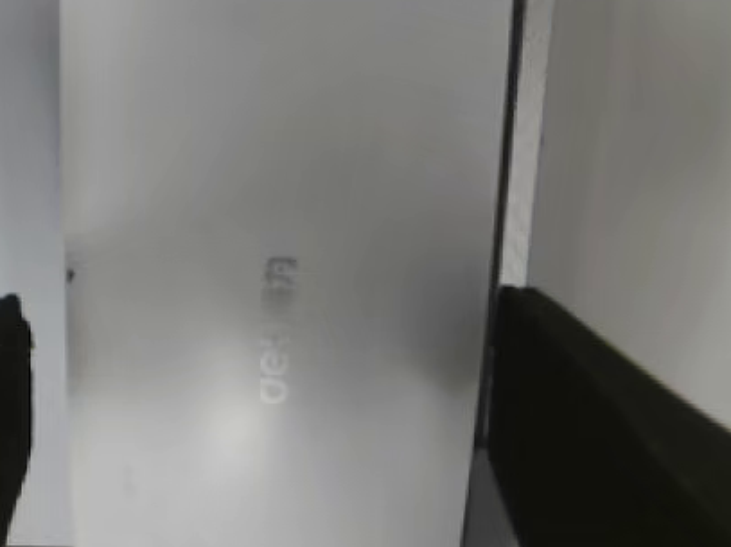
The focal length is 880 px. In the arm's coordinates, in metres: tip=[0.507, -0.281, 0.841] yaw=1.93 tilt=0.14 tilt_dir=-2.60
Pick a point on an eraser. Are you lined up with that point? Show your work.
Eraser: pixel (279, 130)
Going straight down, the gripper lands at: (256, 315)
Gap right in the picture ≈ 0.003 m
Gap up in the picture ≈ 0.029 m
Picture right, in the arm's axes = (cos(yaw), sin(yaw)) = (cos(1.93), sin(1.93)) = (-0.352, 0.936)
Picture up, in the arm's axes = (-sin(yaw), cos(yaw)) = (-0.936, -0.352)
Move = gap right × picture right + gap up × picture up = 0.003 × (-0.352, 0.936) + 0.029 × (-0.936, -0.352) = (-0.028, -0.007) m
New position = tip + move = (0.507, -0.281) + (-0.028, -0.007) = (0.479, -0.288) m
Length of the move = √((-0.028)² + (-0.007)²) = 0.029 m
Lined up (within 0.02 m)? 0.029 ≥ 0.02, so no
